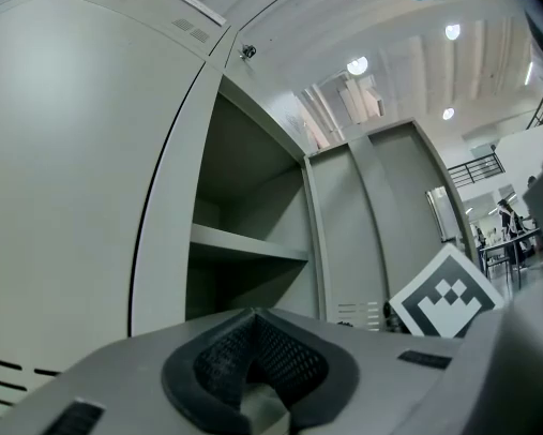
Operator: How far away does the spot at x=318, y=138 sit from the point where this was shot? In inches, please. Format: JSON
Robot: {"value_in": 169}
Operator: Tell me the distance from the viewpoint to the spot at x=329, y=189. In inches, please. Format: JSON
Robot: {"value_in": 13}
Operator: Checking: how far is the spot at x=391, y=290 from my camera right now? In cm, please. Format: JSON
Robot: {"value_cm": 20}
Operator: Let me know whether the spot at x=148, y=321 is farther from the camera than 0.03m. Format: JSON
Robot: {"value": true}
